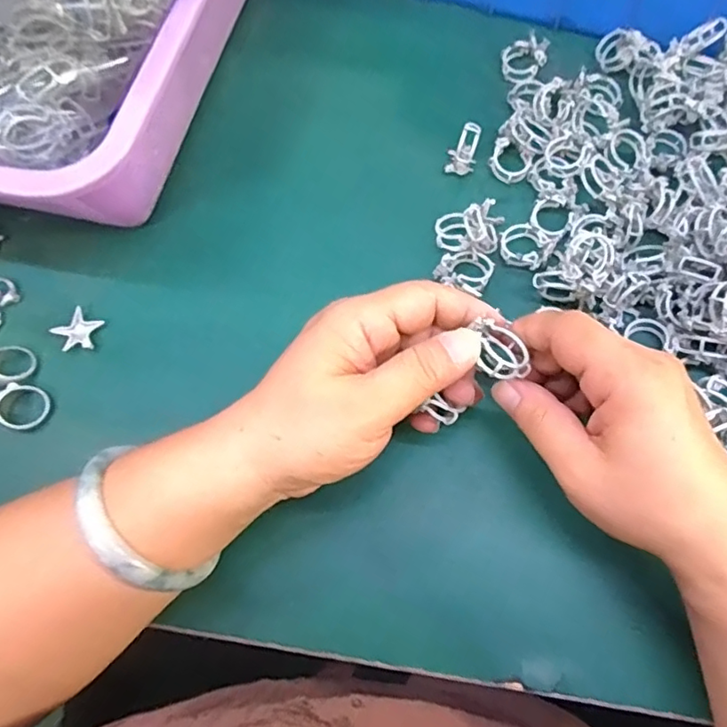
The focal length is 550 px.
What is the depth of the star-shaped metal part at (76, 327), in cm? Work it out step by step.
Opposite edges: (63, 351), (101, 319)
True size ≈ 2.7 cm
Size in pixels = √((101 - 63)² + (351 - 319)²) = 50 px
Distance from the camera = focal length · true size / size in pixels = 550 · 2.7 / 50 = 29.7 cm
